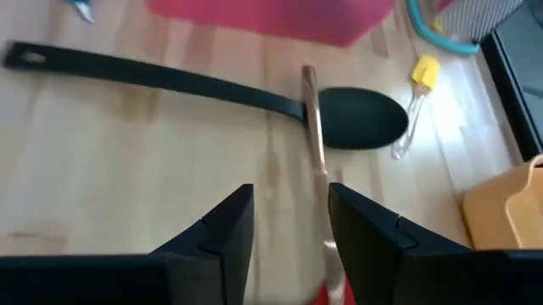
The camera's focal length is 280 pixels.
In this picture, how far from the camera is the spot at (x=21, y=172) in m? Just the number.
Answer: 0.194
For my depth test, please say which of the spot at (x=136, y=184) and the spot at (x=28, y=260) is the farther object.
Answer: spot at (x=136, y=184)
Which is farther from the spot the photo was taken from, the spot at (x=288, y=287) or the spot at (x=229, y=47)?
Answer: spot at (x=229, y=47)
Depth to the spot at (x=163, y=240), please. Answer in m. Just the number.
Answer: 0.205
